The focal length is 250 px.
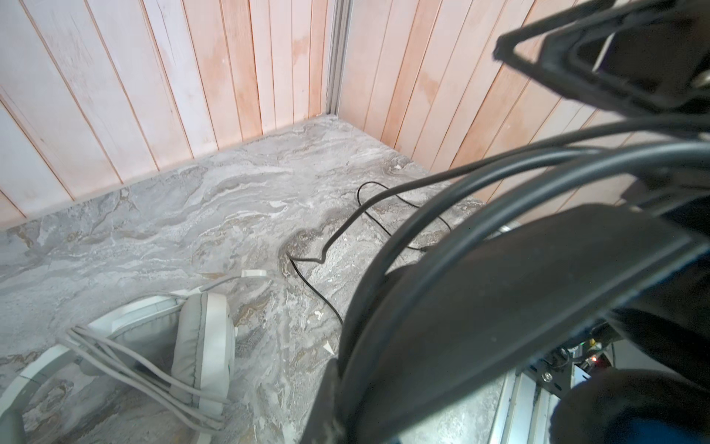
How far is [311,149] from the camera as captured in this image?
68.2 centimetres

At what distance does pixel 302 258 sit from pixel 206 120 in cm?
40.7

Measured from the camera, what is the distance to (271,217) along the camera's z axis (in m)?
0.497

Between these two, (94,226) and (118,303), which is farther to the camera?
(94,226)

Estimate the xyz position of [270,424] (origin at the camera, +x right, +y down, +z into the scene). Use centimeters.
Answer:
(-9.0, 21.4, 29.1)

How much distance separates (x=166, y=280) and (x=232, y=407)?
0.204 meters

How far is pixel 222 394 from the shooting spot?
0.252 meters

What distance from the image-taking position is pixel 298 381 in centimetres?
32.4

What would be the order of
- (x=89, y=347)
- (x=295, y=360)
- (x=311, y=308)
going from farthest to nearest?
(x=311, y=308)
(x=295, y=360)
(x=89, y=347)

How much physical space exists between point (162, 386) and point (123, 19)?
52.5cm

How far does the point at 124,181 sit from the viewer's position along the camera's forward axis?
0.513 meters

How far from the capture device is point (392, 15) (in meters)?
0.652

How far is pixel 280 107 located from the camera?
0.731 metres

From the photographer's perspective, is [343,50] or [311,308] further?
[343,50]

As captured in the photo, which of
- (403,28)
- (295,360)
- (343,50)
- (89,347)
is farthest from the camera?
(343,50)

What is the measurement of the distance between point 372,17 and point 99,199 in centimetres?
75.1

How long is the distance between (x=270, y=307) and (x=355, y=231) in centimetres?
21.7

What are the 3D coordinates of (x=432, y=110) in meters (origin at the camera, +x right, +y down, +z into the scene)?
(0.239, -0.311, 0.701)

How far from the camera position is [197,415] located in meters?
0.232

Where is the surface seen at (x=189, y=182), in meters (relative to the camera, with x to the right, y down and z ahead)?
(-0.330, -0.089, 0.519)

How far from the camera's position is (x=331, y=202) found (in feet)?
1.826

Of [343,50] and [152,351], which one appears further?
[343,50]

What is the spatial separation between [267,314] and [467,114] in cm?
65.5
